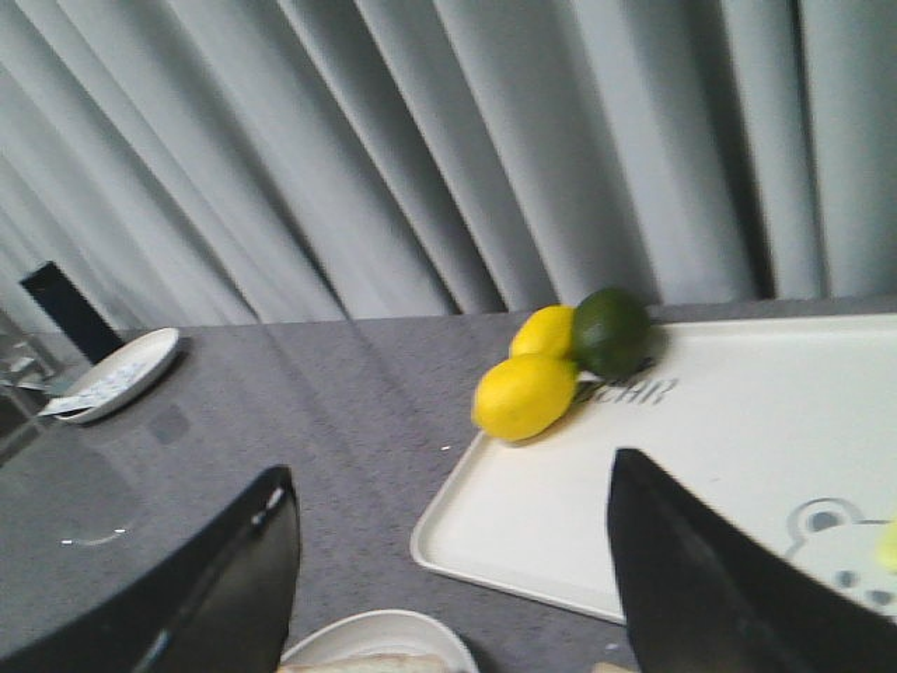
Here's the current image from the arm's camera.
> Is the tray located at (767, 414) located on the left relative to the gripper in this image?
no
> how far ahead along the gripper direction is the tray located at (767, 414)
~326 millimetres
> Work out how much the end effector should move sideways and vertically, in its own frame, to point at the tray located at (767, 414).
right 215 millimetres, down 156 millimetres
